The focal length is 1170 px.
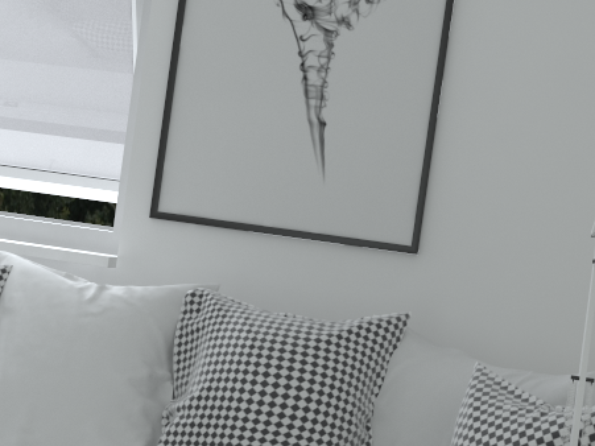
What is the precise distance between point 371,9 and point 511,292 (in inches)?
32.0

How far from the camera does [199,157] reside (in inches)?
123

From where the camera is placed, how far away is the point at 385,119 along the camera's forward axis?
305 centimetres

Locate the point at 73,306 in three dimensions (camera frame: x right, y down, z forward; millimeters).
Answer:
(-521, 195, 2699)

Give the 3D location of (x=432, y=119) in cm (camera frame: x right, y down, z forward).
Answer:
(34, -26, 303)

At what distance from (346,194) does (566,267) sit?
1.93 feet

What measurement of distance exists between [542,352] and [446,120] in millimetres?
642

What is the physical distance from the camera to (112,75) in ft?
11.6

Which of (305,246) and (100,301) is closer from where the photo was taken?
(100,301)

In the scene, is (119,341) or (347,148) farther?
(347,148)

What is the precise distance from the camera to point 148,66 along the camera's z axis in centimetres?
316

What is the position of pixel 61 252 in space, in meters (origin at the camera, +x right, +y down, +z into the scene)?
(-0.63, 0.08, 3.10)

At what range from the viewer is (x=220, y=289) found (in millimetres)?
3105

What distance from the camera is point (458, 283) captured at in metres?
3.01

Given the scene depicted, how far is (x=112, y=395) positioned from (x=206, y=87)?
37.1 inches

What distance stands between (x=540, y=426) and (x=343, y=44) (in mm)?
1295

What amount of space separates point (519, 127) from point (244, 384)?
3.37 ft

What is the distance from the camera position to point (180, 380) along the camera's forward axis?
8.70ft

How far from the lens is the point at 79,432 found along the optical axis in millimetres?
2520

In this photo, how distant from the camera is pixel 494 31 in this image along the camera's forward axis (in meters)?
3.03
